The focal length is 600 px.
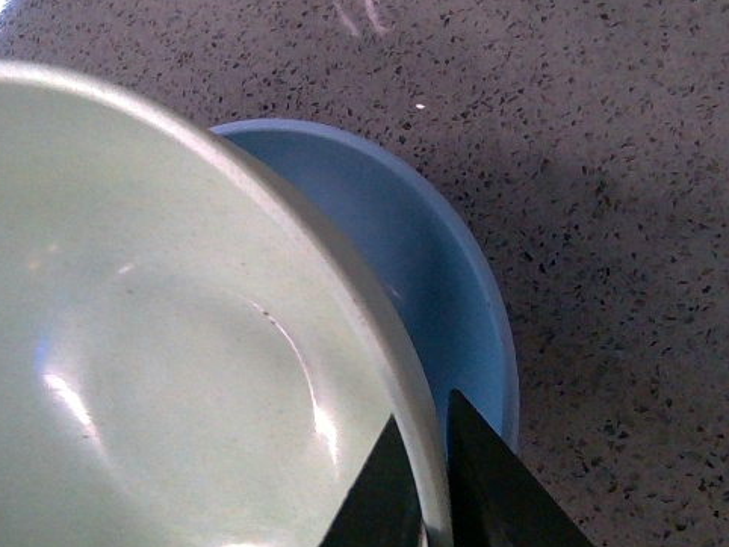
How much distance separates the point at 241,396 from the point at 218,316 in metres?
0.019

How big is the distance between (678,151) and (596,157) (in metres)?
0.022

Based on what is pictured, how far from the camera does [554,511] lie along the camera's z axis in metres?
0.071

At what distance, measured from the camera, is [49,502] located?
0.467 feet

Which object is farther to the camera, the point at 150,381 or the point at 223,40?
the point at 223,40

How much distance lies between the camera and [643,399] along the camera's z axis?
16.3cm

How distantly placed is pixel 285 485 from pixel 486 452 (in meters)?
0.068

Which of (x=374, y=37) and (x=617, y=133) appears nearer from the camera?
(x=617, y=133)

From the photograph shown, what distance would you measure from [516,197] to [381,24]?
8.1cm

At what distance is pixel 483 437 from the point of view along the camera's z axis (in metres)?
0.085

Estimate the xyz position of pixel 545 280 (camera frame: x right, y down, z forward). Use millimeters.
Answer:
(53, 2, 177)

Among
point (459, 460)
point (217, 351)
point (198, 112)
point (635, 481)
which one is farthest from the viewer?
point (198, 112)

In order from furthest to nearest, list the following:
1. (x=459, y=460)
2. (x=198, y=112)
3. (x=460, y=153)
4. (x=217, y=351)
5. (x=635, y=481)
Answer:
(x=198, y=112), (x=460, y=153), (x=635, y=481), (x=217, y=351), (x=459, y=460)

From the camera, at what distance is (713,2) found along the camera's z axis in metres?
0.177

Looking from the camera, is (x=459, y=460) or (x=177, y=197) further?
(x=177, y=197)

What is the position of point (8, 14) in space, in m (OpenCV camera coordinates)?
(-0.168, -0.123, 0.282)

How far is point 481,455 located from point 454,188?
4.83 inches

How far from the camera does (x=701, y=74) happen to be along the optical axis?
17.4cm

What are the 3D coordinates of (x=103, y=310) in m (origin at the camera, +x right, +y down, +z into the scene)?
(-0.060, 0.009, 0.139)

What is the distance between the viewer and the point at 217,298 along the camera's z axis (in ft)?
0.439

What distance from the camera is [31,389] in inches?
5.60

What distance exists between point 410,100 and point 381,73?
0.62 inches

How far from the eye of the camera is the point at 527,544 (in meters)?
0.066
